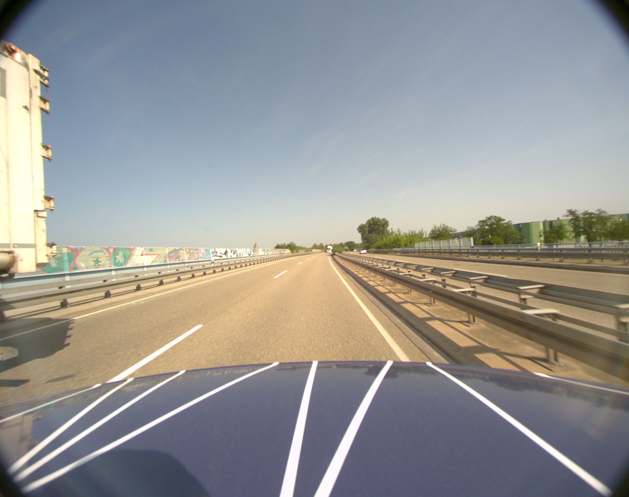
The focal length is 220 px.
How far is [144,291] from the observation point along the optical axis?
10144 mm

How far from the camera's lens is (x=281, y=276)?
13787 millimetres

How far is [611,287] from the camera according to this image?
295 inches

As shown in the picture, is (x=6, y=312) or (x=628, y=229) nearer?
(x=6, y=312)

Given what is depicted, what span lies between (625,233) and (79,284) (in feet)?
409

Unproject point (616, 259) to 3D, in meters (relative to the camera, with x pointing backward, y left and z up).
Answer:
(-10.02, -13.66, -0.37)

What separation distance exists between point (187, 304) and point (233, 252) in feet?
64.7

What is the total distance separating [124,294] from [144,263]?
13.5ft

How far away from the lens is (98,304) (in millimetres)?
7607

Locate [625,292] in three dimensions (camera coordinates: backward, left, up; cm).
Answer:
(-683, -957, -129)

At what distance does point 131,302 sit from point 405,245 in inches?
1824

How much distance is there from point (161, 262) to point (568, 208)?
11860 centimetres

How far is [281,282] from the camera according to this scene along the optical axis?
11.2 m

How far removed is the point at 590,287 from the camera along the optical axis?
7.70 meters

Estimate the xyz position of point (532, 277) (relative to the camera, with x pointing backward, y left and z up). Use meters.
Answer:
(-10.24, -10.06, -1.22)

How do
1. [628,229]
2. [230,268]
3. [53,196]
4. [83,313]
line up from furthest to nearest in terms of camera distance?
1. [628,229]
2. [230,268]
3. [83,313]
4. [53,196]

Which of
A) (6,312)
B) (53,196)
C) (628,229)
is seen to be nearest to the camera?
(53,196)

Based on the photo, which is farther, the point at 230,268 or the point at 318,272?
the point at 230,268

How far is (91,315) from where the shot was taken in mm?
6452

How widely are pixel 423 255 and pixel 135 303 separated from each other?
29.4 metres

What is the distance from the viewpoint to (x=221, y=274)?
52.6 ft

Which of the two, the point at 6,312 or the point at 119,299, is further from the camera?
the point at 119,299

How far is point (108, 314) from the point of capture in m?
6.44
